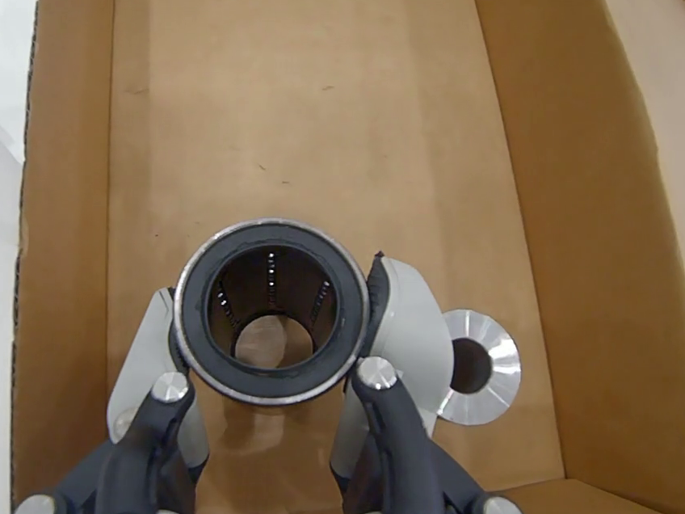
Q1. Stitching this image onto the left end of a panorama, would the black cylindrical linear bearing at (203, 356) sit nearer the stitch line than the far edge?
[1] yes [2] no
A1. [2] no

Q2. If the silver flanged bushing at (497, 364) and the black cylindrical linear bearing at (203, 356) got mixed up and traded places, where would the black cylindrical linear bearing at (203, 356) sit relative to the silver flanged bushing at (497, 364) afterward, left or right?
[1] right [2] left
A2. [1] right

